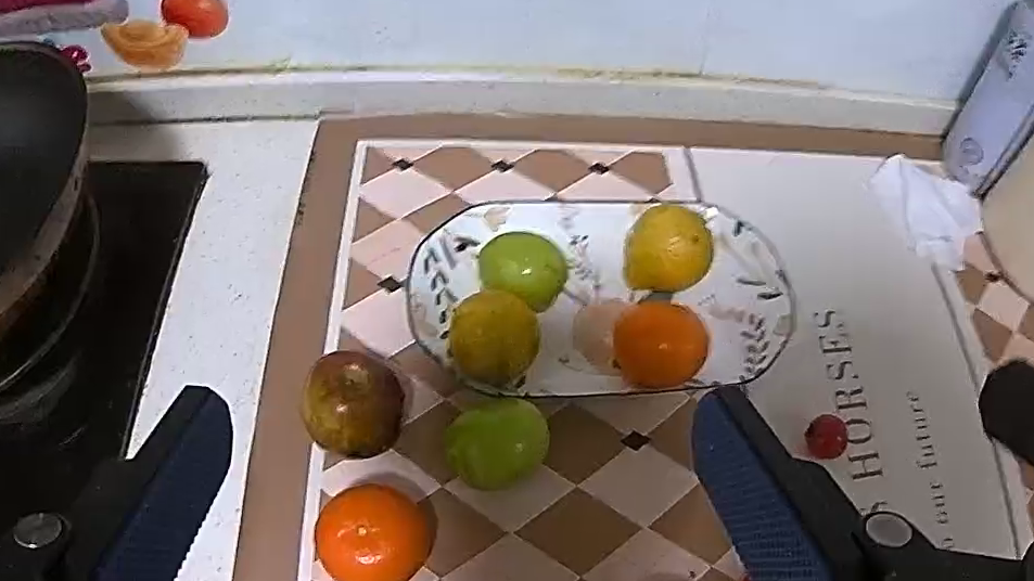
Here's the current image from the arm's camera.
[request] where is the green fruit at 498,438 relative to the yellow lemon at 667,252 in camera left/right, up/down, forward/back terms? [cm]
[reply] 11.8 centimeters left, 9.9 centimeters down, 7.4 centimeters back
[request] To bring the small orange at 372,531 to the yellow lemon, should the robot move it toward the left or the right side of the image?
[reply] right
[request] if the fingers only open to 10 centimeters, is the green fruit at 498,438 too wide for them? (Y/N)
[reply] N
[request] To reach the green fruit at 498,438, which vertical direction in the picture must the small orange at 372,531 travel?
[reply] up
